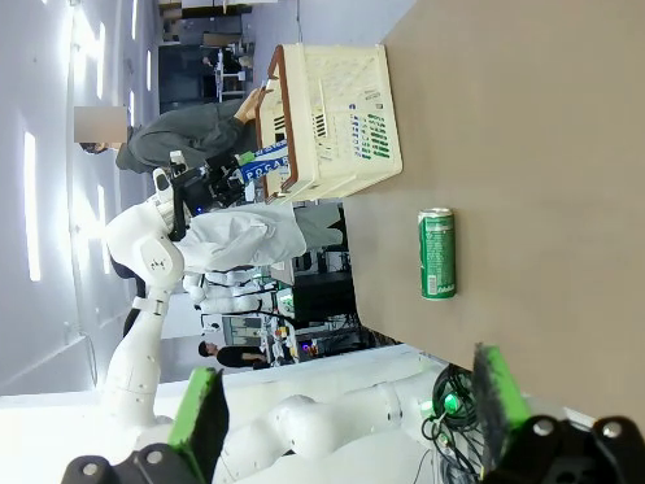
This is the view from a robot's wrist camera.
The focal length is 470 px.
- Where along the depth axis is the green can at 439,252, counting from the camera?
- 66.1 cm
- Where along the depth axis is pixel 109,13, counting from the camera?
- 465.5 cm
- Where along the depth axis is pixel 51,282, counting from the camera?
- 319.8 cm
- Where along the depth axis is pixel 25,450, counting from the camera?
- 163.6 cm
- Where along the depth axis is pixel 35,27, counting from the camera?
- 295.6 cm
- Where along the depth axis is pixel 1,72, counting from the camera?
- 245.3 cm
